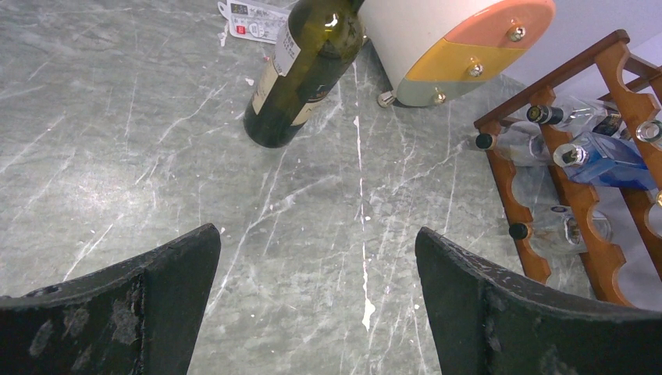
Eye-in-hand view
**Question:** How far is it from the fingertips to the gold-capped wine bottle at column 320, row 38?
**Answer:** 21.1 cm

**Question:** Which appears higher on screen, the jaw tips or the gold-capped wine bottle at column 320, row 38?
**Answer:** the gold-capped wine bottle at column 320, row 38

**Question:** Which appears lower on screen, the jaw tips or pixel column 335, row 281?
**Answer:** pixel column 335, row 281

